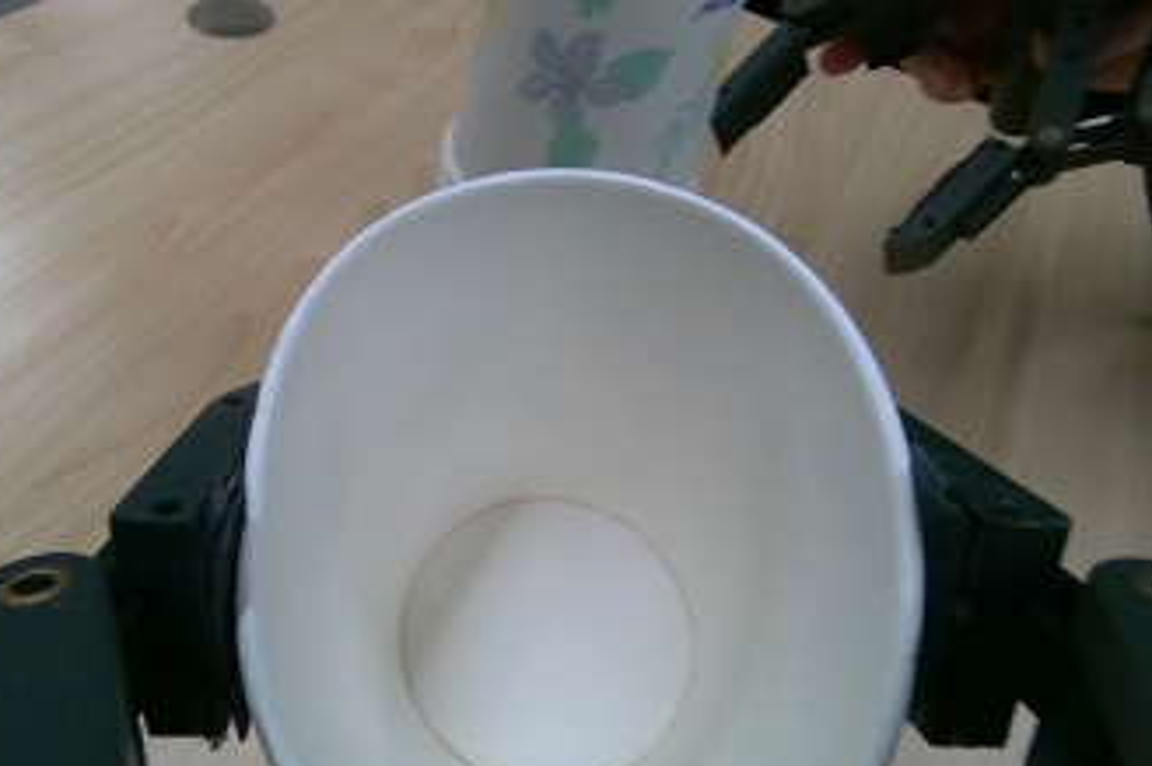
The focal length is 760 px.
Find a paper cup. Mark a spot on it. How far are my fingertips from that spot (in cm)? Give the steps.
Where the fingertips would meet: pixel (533, 433), depth ~ 11.2 cm
Paper cup: pixel (583, 568), depth ~ 12.5 cm
Forward = object depth - fingertip depth = 12.5 - 11.2 = 1.3 cm
Right of the fingertips ~ 0.9 cm
Down from the fingertips ~ 2.2 cm
Total distance = sqrt(forward**2 + right**2 + down**2) = sqrt(1.3**2 + 0.9**2 + 2.2**2) = 2.7 cm
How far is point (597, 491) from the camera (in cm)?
12.6
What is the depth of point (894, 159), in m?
0.428
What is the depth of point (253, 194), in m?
0.345
